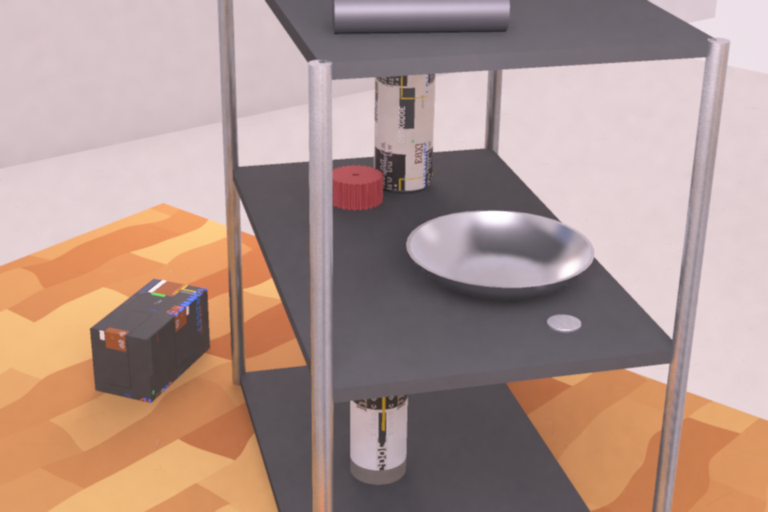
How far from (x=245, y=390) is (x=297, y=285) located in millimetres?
317

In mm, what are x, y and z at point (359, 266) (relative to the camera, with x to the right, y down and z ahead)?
(-19, 8, 1042)

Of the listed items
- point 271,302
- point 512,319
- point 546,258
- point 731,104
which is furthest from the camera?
point 731,104

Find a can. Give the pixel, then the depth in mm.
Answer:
(404, 131), 1153 mm

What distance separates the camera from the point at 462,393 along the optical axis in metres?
1.300

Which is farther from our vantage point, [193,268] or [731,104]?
[731,104]

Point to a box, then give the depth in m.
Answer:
[150, 340], 1.272 m

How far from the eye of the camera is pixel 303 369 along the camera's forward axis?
1339 millimetres

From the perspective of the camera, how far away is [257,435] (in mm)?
1230

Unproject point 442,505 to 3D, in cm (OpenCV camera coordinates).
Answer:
(5.0, 21.3, 112.8)

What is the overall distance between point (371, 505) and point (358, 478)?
3.9 cm

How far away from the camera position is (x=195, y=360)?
1369mm

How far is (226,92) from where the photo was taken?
1.201 metres

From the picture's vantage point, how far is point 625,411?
1292 mm

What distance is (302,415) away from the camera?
1257 millimetres

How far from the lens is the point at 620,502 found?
115.4 centimetres

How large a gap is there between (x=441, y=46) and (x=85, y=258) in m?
0.892

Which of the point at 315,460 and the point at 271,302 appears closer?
the point at 315,460

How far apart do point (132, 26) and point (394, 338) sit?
3807mm
